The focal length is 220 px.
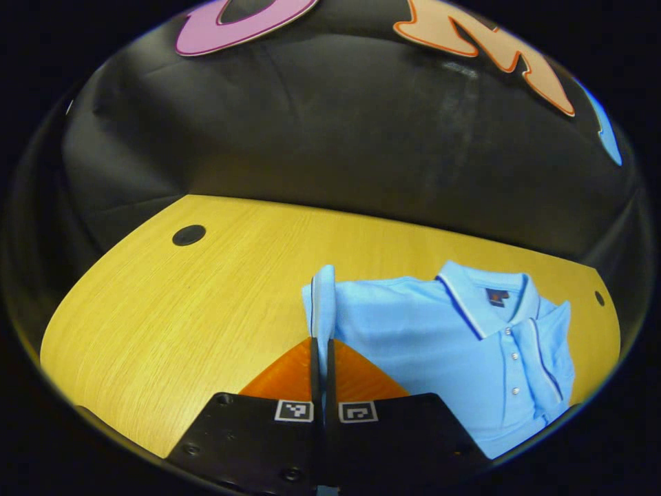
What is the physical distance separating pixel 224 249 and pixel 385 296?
0.626 ft

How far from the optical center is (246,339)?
0.524 feet

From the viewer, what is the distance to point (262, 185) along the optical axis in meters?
0.321

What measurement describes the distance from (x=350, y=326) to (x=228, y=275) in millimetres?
137

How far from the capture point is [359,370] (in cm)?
9.8

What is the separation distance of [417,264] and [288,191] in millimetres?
220

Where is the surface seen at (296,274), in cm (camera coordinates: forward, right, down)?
(22.3, -3.5, 3.1)

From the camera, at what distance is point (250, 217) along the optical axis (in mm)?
297

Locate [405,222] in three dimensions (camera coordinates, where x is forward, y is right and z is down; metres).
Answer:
(0.329, 0.117, -0.045)

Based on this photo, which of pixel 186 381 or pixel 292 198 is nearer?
pixel 186 381

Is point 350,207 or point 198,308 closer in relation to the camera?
point 198,308

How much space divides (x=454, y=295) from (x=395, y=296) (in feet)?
0.230

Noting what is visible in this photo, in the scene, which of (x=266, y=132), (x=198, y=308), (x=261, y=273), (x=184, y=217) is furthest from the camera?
(x=184, y=217)

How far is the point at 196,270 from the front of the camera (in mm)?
210

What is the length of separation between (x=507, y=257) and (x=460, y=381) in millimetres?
257

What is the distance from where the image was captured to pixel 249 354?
5.87 inches

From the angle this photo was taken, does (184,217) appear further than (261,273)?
Yes

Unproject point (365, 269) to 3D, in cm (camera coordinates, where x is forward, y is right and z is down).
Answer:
(23.7, 3.9, 2.7)

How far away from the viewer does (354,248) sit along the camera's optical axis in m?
0.265

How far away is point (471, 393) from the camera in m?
0.123

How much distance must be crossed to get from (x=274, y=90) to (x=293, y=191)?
0.176 meters

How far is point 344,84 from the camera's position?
0.192 metres

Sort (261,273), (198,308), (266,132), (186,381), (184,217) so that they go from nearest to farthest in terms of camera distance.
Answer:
(186,381), (198,308), (261,273), (266,132), (184,217)
